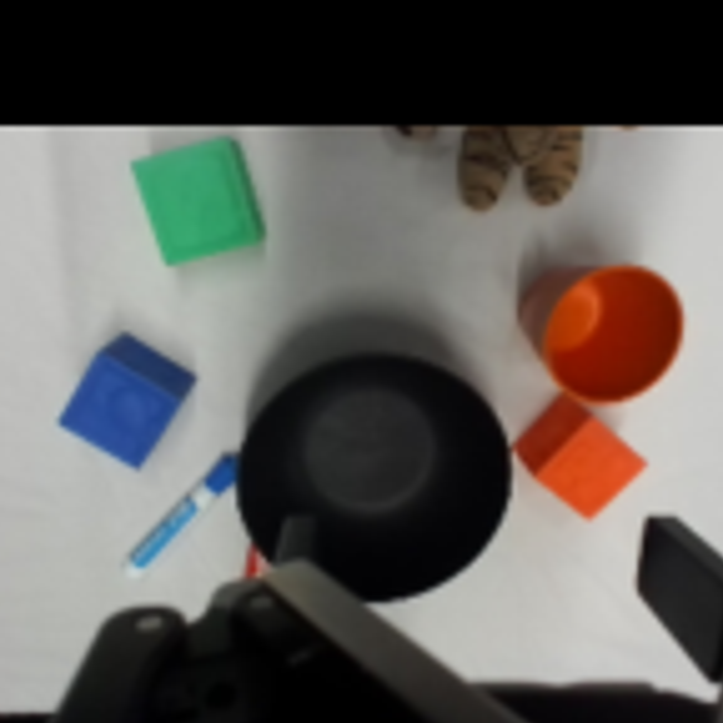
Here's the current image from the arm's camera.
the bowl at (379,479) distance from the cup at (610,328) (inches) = 7.4
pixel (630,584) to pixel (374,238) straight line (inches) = 13.5
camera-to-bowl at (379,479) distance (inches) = 17.2
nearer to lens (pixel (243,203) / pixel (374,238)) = pixel (243,203)
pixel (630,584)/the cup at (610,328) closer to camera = cup at (610,328)
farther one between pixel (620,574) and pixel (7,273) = pixel (620,574)
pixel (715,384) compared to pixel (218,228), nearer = pixel (218,228)
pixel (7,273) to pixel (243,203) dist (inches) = 6.7
